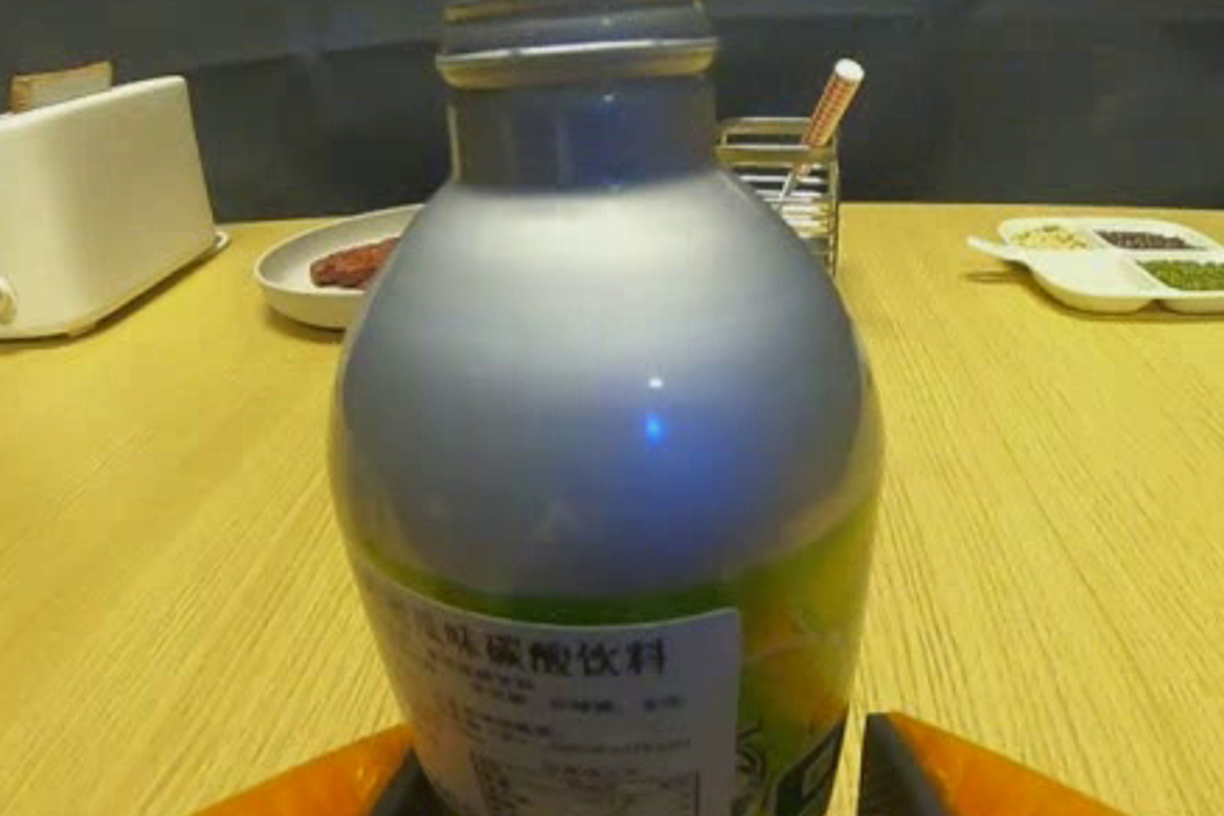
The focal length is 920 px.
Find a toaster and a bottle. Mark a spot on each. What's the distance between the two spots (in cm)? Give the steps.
Toaster: pixel (68, 202), depth: about 49.0 cm
Bottle: pixel (613, 454), depth: about 8.3 cm
Offset in the image plane: about 40.8 cm
Depth offset = 49.0 - 8.3 = 40.7 cm
Distance = sqrt(offset in the image plane^2 + depth offset^2) = sqrt(40.8^2 + 40.7^2) = 57.6 cm
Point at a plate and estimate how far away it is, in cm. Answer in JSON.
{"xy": [294, 294], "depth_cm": 47.6}
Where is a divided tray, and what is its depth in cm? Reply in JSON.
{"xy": [1127, 264], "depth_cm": 47.7}
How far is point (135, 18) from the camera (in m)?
0.799
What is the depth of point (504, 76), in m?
0.086
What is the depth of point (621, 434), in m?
0.083
